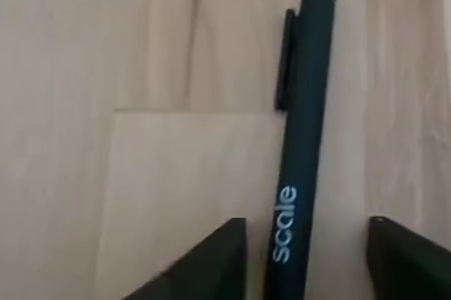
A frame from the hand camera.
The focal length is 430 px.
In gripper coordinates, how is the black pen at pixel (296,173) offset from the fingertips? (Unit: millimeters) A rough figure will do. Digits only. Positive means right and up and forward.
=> (-4, 23, -16)
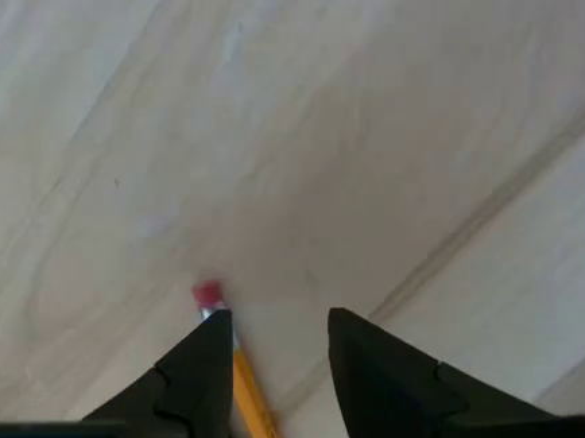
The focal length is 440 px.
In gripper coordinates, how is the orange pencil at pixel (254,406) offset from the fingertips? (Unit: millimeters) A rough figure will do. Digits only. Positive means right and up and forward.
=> (-5, -32, 8)
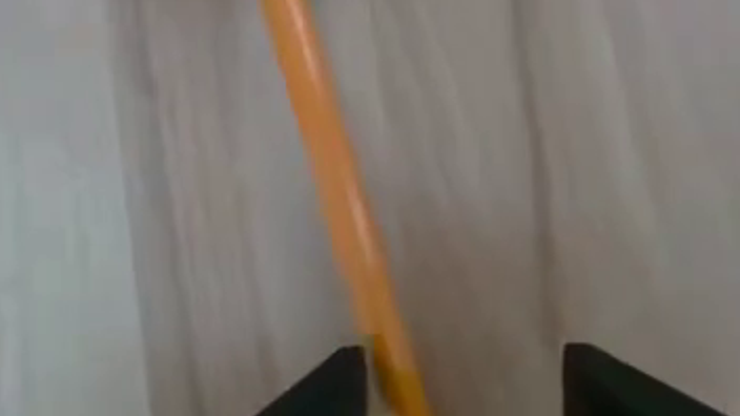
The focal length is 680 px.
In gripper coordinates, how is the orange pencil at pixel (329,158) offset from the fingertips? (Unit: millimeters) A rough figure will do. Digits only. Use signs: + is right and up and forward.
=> (-22, 30, 19)
